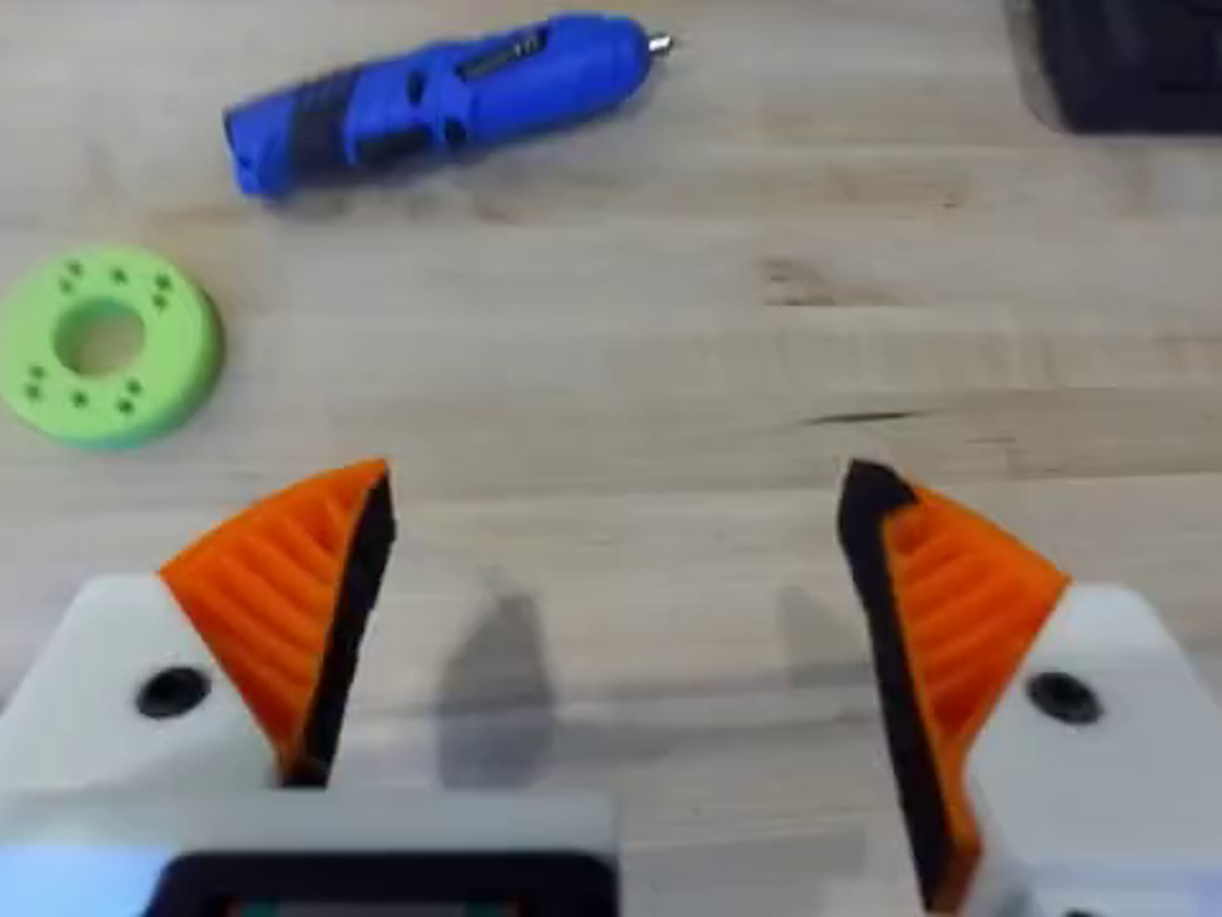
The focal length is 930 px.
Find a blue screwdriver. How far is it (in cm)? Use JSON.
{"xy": [434, 103], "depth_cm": 42.4}
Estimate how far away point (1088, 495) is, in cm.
44.1
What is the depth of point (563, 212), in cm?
45.8
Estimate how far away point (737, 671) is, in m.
0.400
